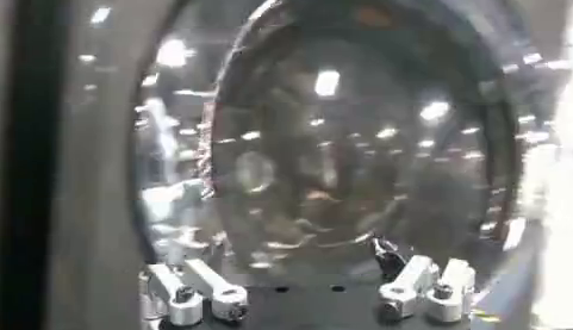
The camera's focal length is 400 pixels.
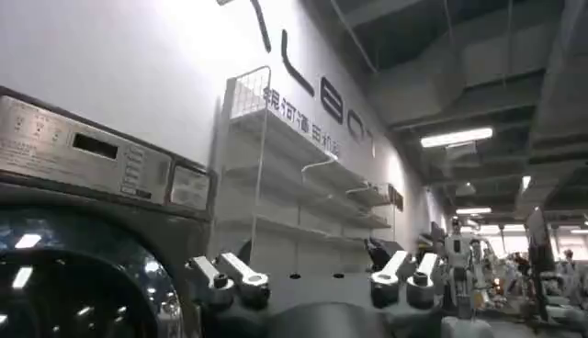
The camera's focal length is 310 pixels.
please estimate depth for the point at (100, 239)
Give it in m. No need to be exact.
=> Somewhere near 0.50 m.
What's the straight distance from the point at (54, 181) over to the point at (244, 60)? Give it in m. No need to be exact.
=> Approximately 1.72 m.
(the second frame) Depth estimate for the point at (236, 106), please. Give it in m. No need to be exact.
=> Maybe 1.80 m.
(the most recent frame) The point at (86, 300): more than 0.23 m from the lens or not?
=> yes
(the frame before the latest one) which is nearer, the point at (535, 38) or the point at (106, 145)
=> The point at (106, 145) is nearer the lens.
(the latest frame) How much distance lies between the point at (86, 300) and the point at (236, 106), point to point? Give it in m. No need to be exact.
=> Close to 1.44 m.
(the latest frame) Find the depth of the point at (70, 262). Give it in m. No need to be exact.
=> 0.47 m.
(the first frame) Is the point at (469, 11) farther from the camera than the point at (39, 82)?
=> yes
